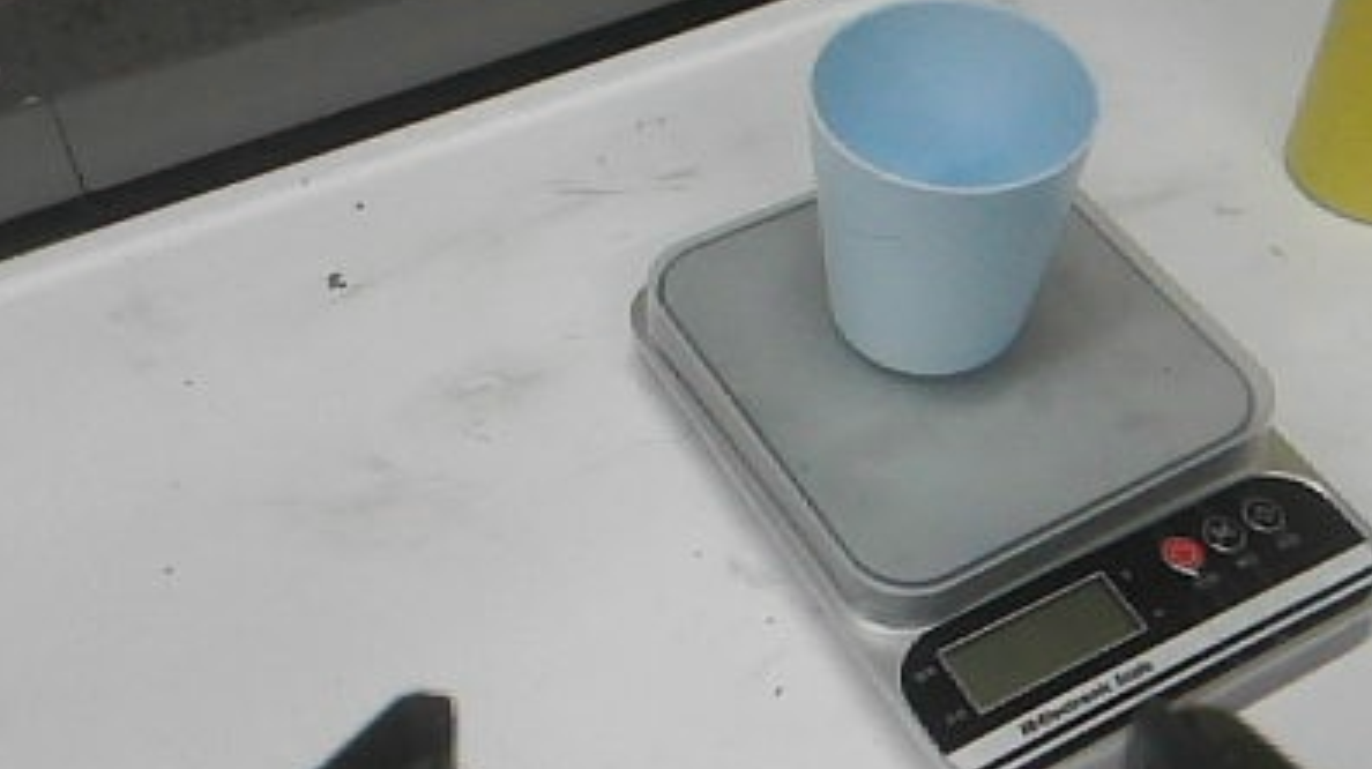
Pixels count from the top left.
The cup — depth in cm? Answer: 46.9 centimetres
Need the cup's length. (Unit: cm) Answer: 10.0 centimetres
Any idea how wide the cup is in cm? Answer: 6.4 centimetres
